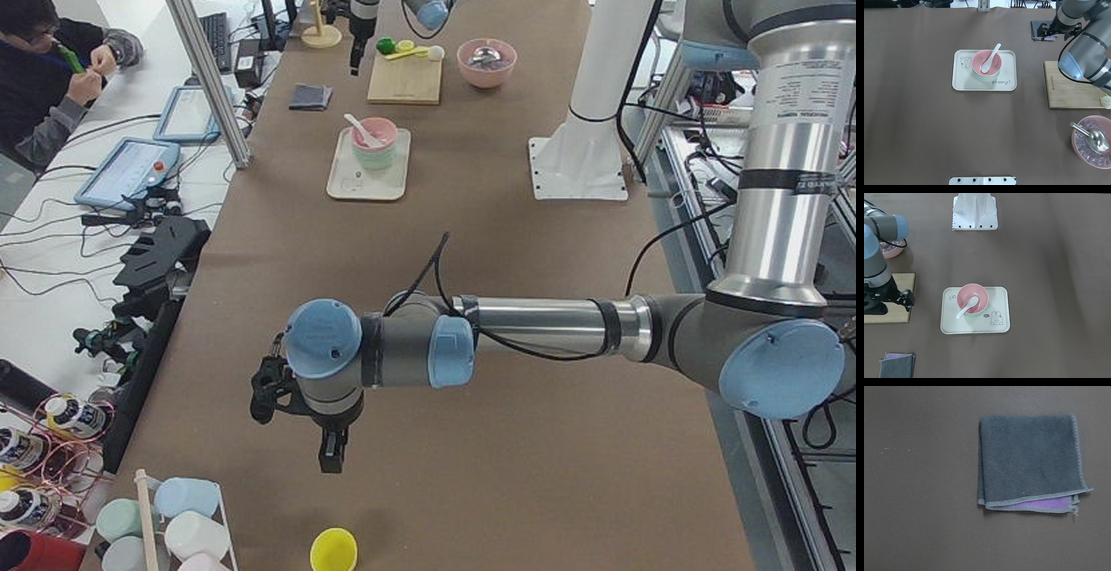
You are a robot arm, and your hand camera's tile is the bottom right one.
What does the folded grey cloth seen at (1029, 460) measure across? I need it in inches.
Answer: About 5.1 in across.
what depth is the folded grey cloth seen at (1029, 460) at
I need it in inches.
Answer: About 13.9 in from the camera.
